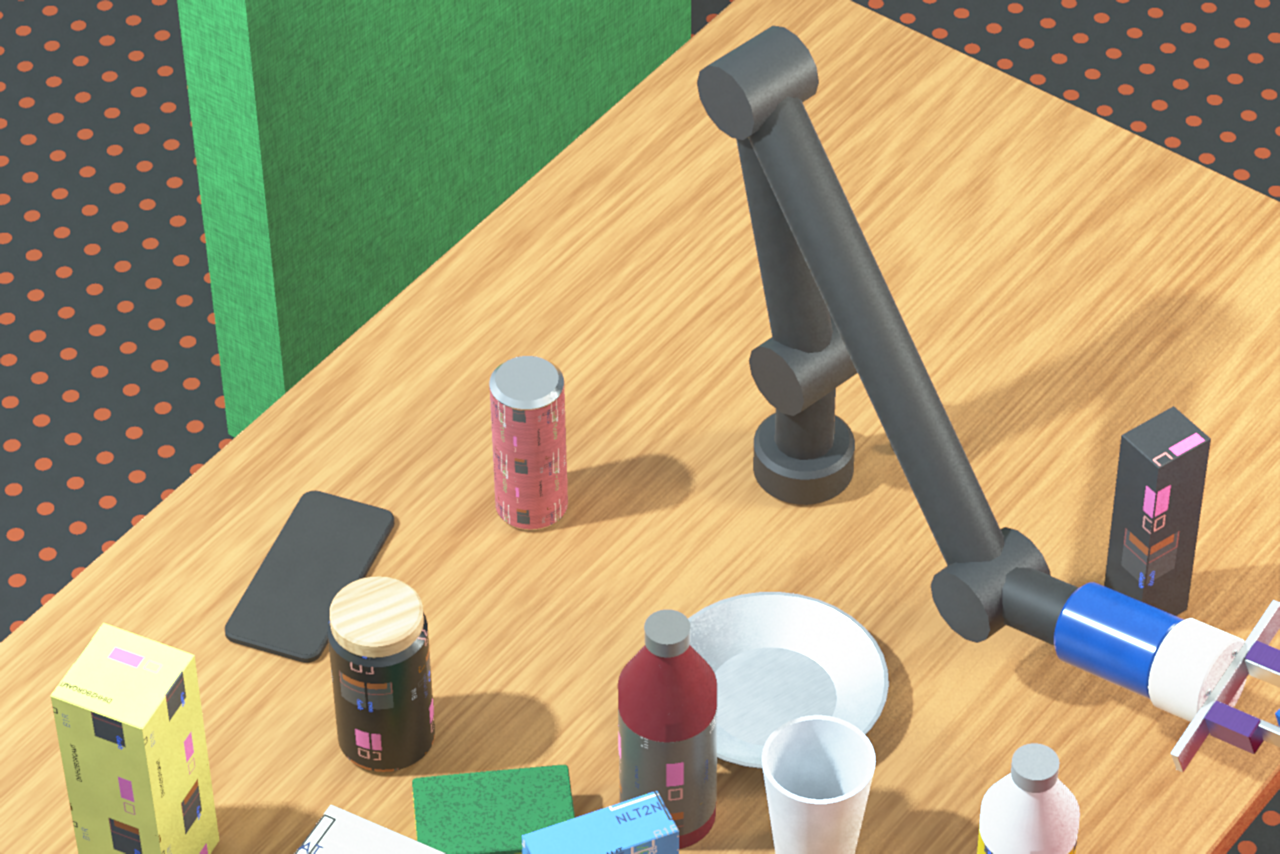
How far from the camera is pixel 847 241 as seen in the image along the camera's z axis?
2.693 meters

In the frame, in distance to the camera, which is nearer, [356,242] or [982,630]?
[982,630]

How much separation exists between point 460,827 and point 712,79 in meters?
0.532

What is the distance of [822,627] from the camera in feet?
9.178

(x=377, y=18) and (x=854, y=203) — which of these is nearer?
(x=854, y=203)

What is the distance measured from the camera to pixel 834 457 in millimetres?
2885

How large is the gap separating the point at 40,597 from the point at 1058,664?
1571 mm

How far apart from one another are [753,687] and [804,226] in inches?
12.99

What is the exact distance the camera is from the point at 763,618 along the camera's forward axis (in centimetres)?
280.5

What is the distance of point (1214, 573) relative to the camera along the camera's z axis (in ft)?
9.353

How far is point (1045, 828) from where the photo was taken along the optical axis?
2.527 metres

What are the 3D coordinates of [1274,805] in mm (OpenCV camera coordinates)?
(620, 370, 3873)

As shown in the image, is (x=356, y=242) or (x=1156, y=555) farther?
(x=356, y=242)

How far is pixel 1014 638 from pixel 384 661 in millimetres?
466

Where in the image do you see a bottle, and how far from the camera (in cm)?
(1029, 808), 252.3 cm

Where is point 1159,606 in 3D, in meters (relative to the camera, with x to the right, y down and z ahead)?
(0.367, 0.127, 2.798)

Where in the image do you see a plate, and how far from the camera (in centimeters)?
[785,667], 278.7 centimeters

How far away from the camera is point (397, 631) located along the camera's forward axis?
2637 millimetres

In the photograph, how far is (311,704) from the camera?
2771mm
